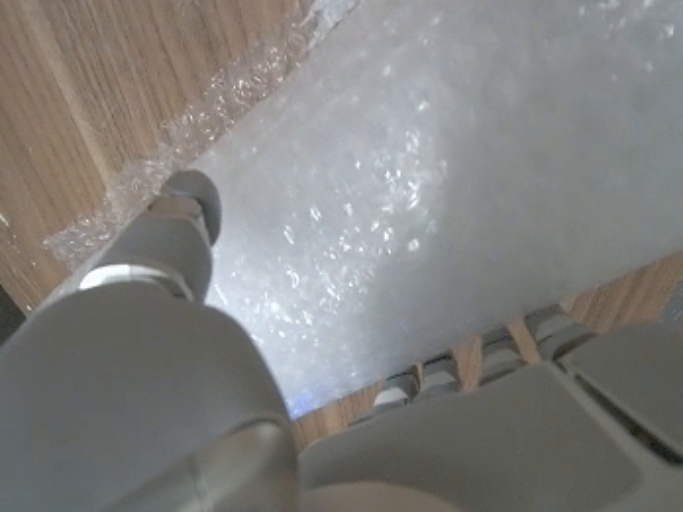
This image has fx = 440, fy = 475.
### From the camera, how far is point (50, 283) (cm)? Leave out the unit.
31.5

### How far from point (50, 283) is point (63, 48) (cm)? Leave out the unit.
16.2

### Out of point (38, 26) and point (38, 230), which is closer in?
point (38, 26)

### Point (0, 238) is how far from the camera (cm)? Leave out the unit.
29.4

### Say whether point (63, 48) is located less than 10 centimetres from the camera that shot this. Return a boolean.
false

